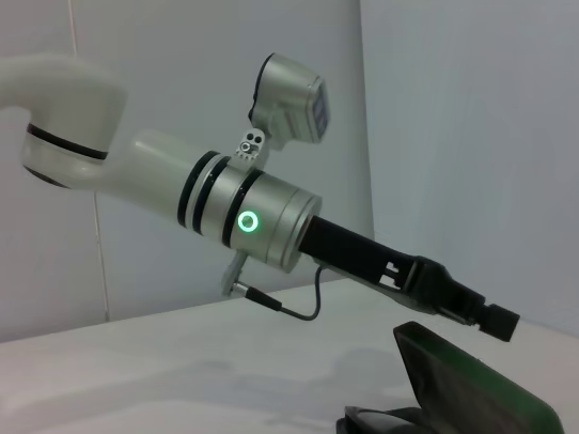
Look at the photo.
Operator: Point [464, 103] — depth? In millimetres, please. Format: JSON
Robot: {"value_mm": 721}
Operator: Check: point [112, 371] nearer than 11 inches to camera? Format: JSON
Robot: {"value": false}
